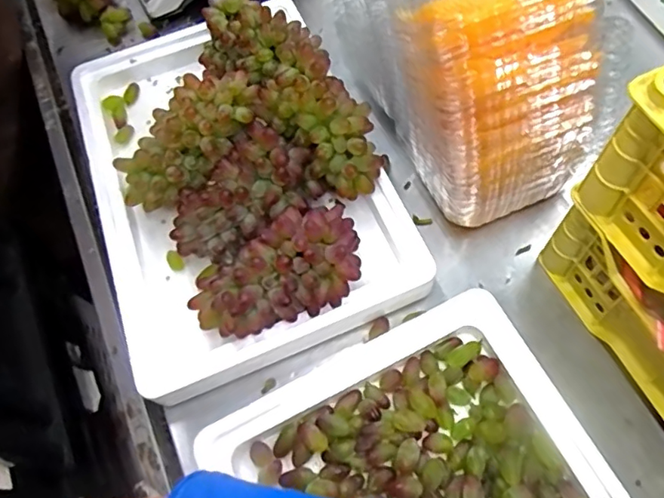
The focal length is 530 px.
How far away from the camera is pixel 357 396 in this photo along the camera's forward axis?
1.625 feet

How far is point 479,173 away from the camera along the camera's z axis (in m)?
0.49

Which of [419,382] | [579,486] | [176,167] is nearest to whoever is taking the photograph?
[579,486]

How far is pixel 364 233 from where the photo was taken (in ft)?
1.90

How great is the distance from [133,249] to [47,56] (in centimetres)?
36.8

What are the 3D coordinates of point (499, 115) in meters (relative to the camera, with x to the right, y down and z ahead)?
(0.146, -0.116, 0.449)

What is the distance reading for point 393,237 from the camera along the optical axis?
1.852ft

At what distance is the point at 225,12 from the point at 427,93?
0.31 m

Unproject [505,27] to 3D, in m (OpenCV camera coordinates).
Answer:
(0.139, -0.177, 0.409)

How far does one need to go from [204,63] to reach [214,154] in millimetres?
153

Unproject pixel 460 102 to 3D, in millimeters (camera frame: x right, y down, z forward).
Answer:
(107, -122, 429)

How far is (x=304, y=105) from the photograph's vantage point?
0.53m

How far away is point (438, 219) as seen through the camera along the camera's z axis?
0.60 m

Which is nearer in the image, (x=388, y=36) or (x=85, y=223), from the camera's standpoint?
(x=388, y=36)

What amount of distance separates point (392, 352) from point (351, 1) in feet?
1.25

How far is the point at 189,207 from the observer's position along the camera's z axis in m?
0.53

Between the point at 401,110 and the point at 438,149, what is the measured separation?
0.308 ft

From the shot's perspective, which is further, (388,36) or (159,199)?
(159,199)

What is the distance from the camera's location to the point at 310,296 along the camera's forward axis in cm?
49.5

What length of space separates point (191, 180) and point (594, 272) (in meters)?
0.41

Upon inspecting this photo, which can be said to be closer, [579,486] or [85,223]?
[579,486]

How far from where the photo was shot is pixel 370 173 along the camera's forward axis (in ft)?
1.78

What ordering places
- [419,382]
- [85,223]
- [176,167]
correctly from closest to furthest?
[419,382] < [176,167] < [85,223]
